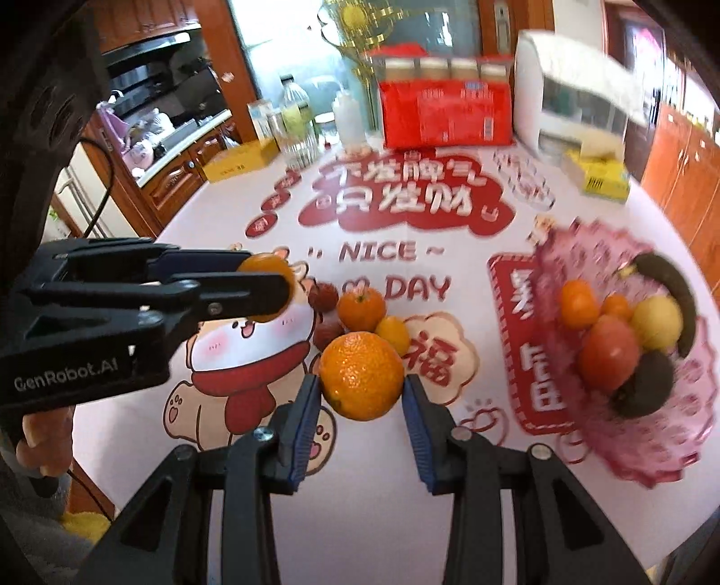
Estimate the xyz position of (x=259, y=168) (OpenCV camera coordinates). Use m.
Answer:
(-0.240, -0.337, 0.562)

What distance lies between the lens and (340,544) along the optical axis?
0.517ft

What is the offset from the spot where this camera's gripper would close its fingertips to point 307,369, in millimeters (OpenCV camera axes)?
(-51, 19, 123)

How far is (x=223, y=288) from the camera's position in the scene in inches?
3.63

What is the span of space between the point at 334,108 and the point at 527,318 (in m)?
0.566

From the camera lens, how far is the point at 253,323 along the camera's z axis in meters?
0.294

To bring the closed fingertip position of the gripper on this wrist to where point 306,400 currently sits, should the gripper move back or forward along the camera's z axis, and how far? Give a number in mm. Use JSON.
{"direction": "back", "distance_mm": 31}

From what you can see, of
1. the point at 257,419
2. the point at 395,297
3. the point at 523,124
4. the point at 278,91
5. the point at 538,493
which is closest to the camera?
the point at 538,493

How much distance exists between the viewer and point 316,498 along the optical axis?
18.3 centimetres

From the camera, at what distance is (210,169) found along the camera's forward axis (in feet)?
1.848

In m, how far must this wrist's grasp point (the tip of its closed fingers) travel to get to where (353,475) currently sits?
0.114

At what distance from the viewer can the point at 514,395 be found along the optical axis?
205mm

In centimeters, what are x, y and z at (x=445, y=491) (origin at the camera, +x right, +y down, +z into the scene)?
(2.4, 5.2, 6.4)

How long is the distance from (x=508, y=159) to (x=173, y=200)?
1.549 metres

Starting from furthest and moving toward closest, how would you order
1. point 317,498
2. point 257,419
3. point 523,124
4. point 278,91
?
point 278,91 > point 523,124 > point 257,419 > point 317,498

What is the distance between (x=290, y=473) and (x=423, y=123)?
566mm

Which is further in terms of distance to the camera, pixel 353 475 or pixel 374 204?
pixel 374 204

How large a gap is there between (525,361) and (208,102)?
2.286m

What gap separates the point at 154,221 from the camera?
1029 mm

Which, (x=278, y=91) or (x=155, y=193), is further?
(x=155, y=193)

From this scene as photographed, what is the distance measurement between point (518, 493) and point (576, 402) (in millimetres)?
197

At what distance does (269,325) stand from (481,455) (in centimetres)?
26.2

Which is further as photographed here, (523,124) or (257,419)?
(523,124)

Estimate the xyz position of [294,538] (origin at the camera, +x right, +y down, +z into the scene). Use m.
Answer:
(-0.054, 0.187, 0.163)

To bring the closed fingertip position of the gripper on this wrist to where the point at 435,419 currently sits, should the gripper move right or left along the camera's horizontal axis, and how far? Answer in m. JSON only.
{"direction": "right", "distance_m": 0.024}

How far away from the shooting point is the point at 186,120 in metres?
1.317

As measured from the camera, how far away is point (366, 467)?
19.4 cm
